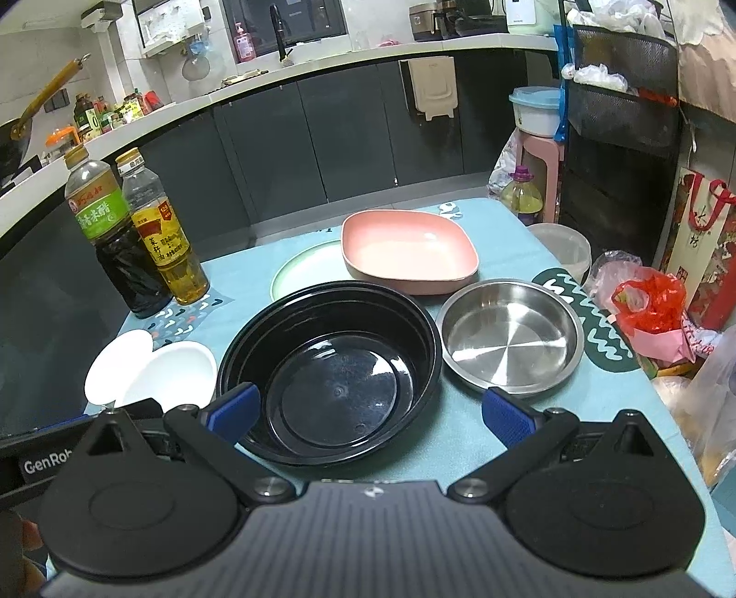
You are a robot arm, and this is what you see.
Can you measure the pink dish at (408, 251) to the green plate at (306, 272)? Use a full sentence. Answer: Going straight from the pink dish at (408, 251) to the green plate at (306, 272) covers 118 mm.
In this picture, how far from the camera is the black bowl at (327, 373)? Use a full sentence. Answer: The scene depth at the black bowl at (327, 373) is 276 mm.
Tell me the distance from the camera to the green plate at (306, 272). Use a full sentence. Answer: From the viewpoint of this photo, the green plate at (306, 272) is 387 mm away.
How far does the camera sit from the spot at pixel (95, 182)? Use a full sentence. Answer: The spot at pixel (95, 182) sits 280 mm from the camera.
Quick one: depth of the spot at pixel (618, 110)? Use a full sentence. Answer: The spot at pixel (618, 110) is at a depth of 506 mm.
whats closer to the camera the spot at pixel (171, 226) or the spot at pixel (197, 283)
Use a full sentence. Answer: Of the two, the spot at pixel (171, 226) and the spot at pixel (197, 283), the one nearest the camera is the spot at pixel (171, 226).
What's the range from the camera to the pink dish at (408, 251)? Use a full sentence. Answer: The estimated depth of the pink dish at (408, 251) from the camera is 378 mm.
